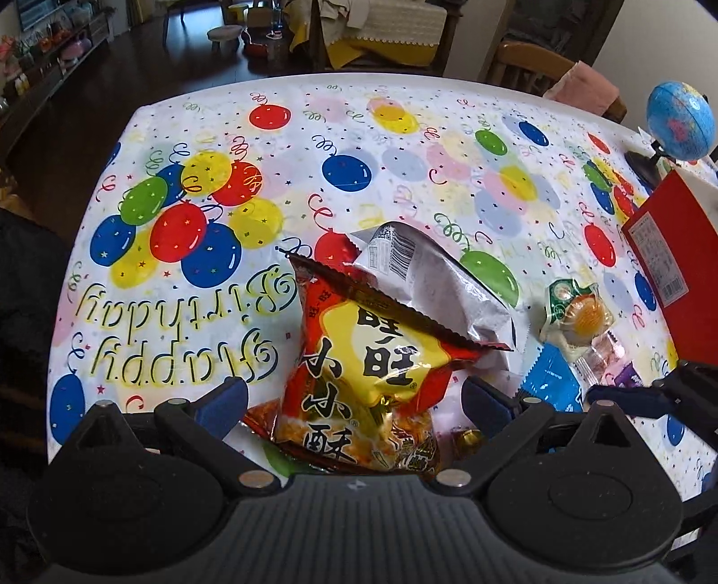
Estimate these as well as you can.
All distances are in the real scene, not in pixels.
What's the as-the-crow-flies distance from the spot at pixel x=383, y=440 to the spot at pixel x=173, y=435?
Best guess: 75 millimeters.
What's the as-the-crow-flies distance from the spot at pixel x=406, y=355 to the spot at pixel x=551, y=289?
Best guess: 146 millimeters.
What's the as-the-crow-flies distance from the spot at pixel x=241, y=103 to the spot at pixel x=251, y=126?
Best guess: 52 millimeters.
